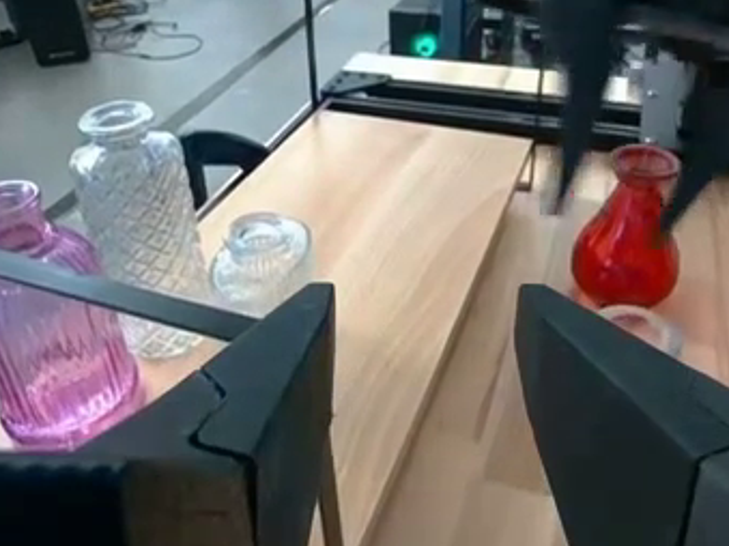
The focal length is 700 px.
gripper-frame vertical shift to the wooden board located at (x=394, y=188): down by 12 centimeters
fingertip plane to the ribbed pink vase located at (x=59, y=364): 16 centimeters
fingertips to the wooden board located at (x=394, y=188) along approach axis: 40 centimeters
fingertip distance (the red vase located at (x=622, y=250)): 37 centimeters
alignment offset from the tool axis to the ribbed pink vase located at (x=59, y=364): left by 15 centimeters / down by 12 centimeters
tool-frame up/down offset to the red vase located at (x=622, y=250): down by 13 centimeters
